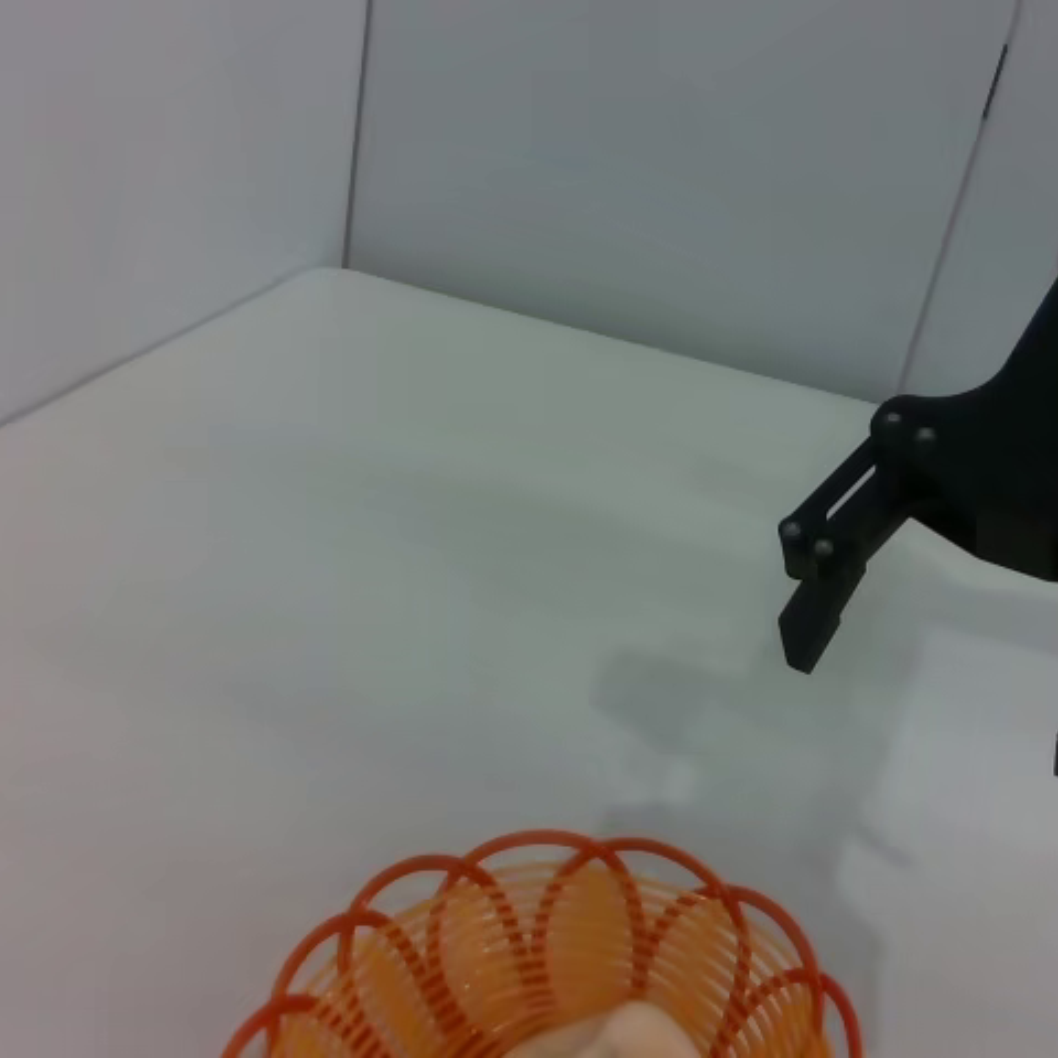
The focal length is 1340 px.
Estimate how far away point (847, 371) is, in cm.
87.0
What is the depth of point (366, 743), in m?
0.451
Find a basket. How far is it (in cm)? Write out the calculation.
Pixel: (547, 959)
Edge pixels: (298, 943), (810, 943)
Size in the image = 810 - 298 = 512 px
Real size ≈ 13.0 cm
Depth = focal length * real size / size in the image = 1340 * 13.0 / 512 = 34.0 cm
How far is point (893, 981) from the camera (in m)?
0.403
